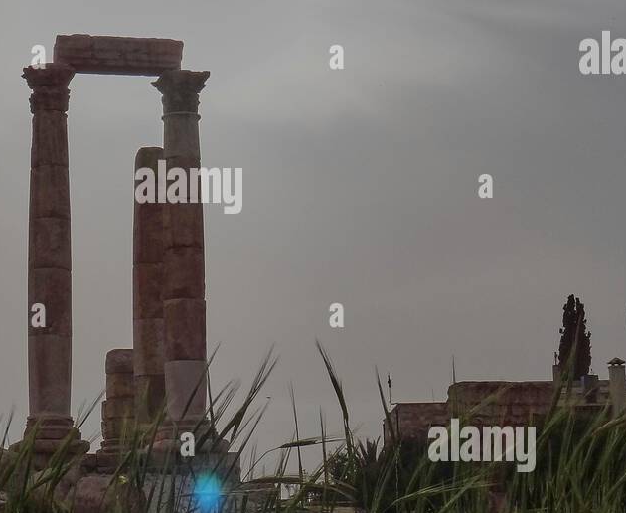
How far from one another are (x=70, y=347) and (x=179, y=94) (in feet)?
16.3

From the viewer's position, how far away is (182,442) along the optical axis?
326 inches

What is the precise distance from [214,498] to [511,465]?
13683 millimetres

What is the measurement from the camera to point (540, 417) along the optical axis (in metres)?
32.6

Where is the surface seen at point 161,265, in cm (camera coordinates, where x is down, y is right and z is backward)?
(19, -302, -3259)

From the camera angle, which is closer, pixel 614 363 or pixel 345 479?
pixel 345 479

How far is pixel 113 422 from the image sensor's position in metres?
35.0

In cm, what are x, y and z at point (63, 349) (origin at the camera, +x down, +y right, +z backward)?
(167, -448, -2916)

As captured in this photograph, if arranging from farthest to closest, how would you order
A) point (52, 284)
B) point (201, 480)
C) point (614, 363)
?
point (614, 363), point (52, 284), point (201, 480)

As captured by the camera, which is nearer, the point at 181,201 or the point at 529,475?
the point at 529,475

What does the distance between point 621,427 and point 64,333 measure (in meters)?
21.0

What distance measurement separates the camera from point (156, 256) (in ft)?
107

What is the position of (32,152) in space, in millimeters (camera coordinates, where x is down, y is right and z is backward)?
(-1915, -5171, -29921)

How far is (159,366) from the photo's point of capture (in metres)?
32.1

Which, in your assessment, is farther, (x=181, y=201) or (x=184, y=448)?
(x=181, y=201)

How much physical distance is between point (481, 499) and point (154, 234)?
24.5m

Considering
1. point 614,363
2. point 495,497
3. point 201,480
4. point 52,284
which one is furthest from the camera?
point 614,363

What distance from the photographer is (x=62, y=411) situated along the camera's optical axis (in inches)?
1139

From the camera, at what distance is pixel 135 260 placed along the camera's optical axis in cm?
3274

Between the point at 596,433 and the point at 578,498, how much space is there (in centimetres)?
38

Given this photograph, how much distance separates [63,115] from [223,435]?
74.6 feet

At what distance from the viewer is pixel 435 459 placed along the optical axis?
8098 mm

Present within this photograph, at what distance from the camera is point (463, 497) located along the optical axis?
355 inches
